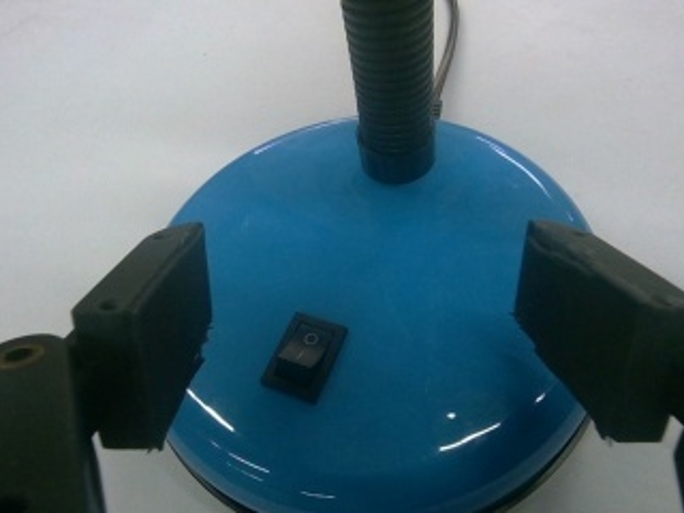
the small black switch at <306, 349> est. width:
14 millimetres
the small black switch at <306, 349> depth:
116 millimetres
